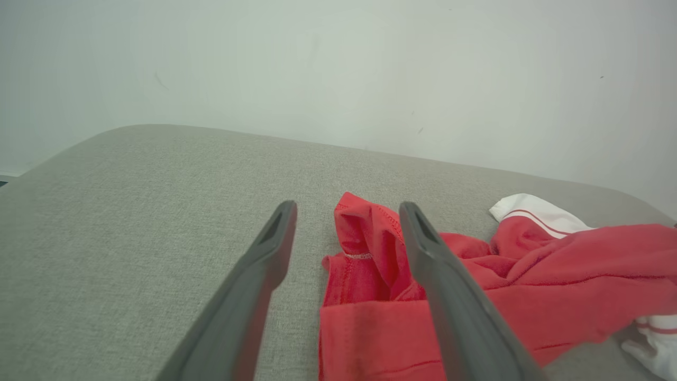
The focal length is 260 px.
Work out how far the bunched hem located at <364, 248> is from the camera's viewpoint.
0.187 m.
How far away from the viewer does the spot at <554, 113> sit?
0.589 m.
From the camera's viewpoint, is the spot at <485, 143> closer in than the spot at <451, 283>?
Nope.
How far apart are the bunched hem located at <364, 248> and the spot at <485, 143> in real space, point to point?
0.589 m.
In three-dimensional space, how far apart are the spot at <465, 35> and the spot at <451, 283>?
0.606 m.
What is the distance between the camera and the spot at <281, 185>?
0.287 m.
